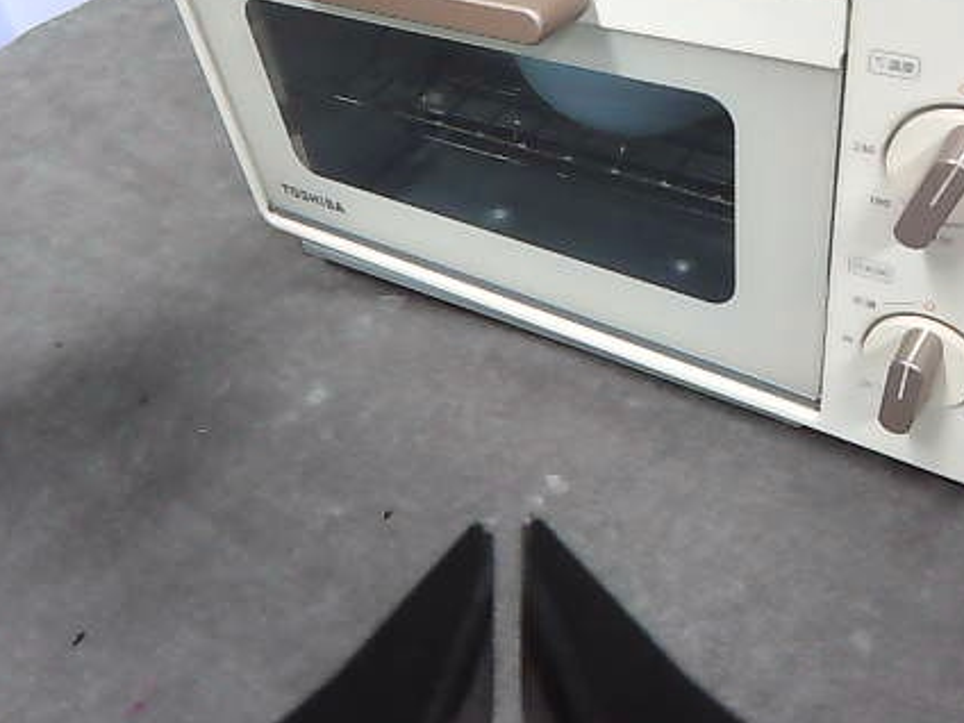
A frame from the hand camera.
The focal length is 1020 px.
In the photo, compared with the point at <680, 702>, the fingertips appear higher.
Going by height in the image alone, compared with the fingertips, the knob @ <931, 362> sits higher.
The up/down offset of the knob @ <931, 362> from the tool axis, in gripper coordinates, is 56 mm down.
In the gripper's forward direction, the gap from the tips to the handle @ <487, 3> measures 216 mm.
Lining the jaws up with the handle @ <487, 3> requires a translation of 5 mm left and 46 mm up.
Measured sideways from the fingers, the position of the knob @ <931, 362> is 129 mm right.
